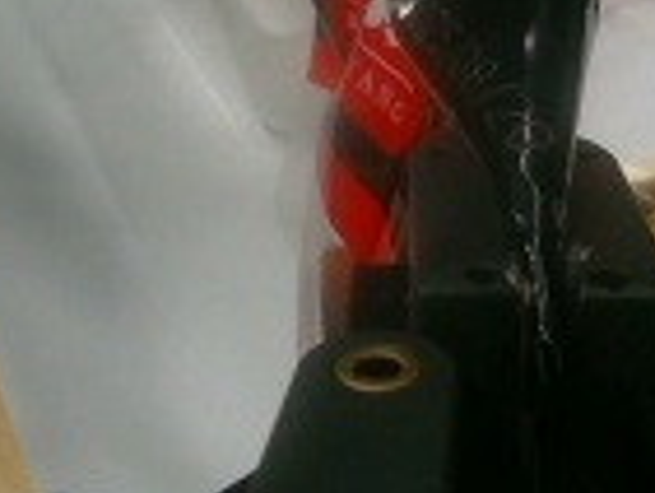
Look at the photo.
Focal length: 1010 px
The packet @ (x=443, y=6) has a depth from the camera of 10 cm.
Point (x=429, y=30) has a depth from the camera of 10 cm.
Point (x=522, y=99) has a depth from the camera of 9 cm.
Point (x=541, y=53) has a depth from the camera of 9 cm.
